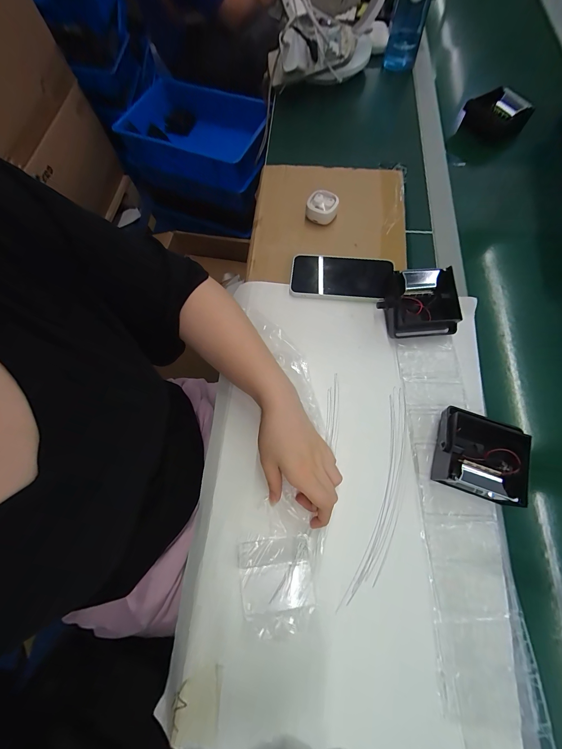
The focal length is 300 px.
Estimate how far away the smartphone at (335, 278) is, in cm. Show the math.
Edges: (291, 274), (390, 281)
Real size across the view ≈ 15.0 cm
Size in the image = √((390 − 291)² + (281 − 274)²) = 99 px
Depth = focal length × real size / size in the image = 300 × 15.0 / 99 = 45.5 cm
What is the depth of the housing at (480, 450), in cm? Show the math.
Edges: (435, 441), (529, 473)
Real size across the view ≈ 11.5 cm
Size in the image = √((529 − 435)² + (473 − 441)²) = 99 px
Depth = focal length × real size / size in the image = 300 × 11.5 / 99 = 34.8 cm
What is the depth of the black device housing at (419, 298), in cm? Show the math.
Edges: (376, 305), (460, 305)
Real size across the view ≈ 11.5 cm
Size in the image = 460 − 376 = 84 px
Depth = focal length × real size / size in the image = 300 × 11.5 / 84 = 41.1 cm
